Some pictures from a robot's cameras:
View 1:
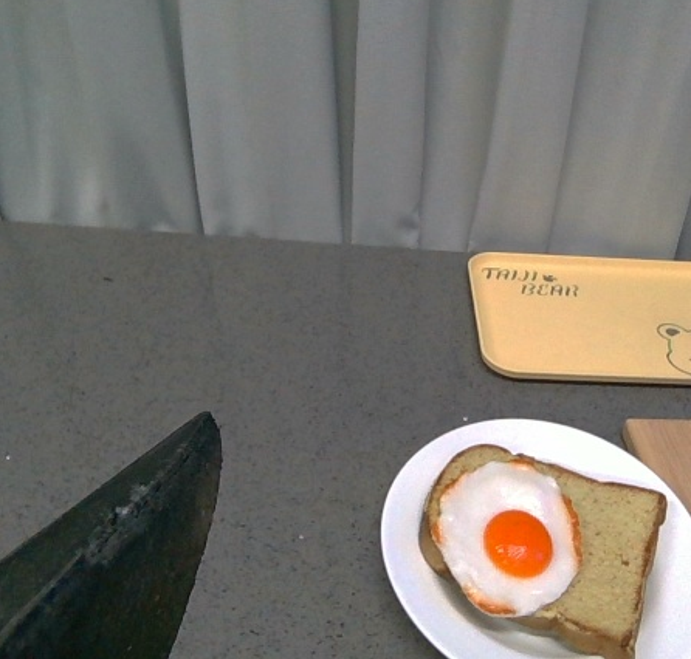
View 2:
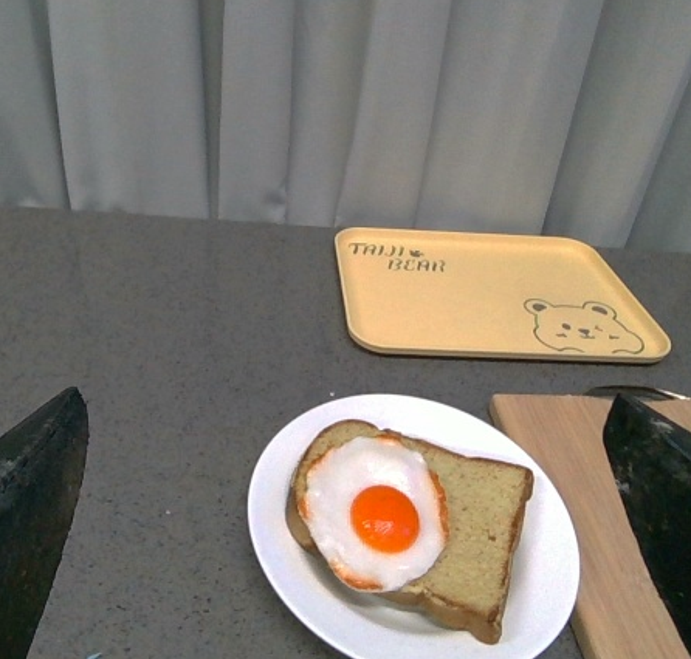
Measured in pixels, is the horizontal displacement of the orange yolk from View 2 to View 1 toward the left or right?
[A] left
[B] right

B

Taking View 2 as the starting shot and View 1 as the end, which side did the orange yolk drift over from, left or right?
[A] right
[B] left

B

